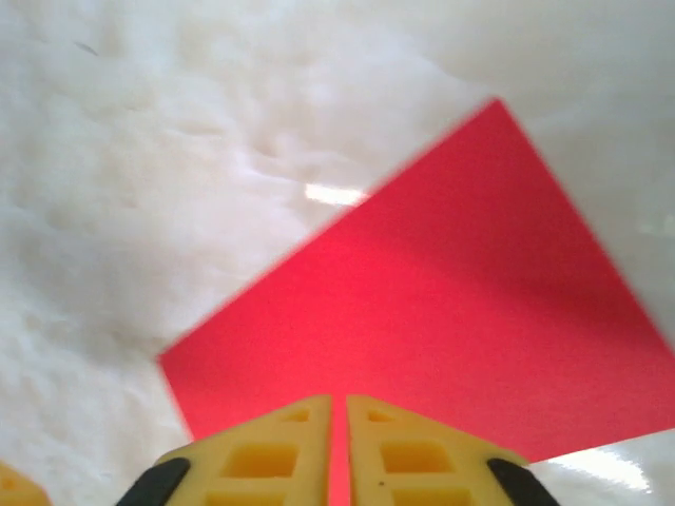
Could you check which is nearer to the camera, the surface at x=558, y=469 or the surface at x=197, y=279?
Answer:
surface at x=558, y=469
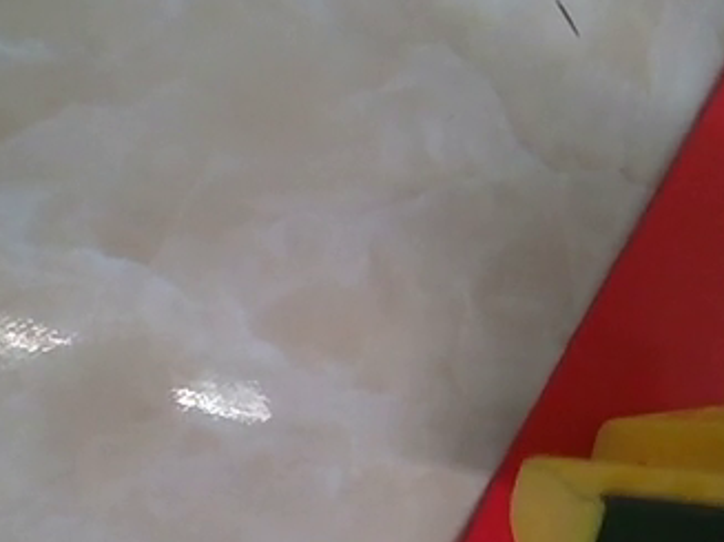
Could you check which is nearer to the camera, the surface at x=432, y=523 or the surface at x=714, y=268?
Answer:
surface at x=432, y=523
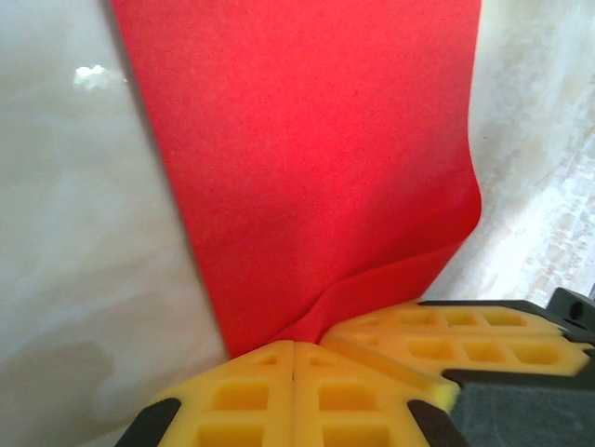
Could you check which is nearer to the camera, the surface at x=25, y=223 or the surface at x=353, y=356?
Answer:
surface at x=25, y=223
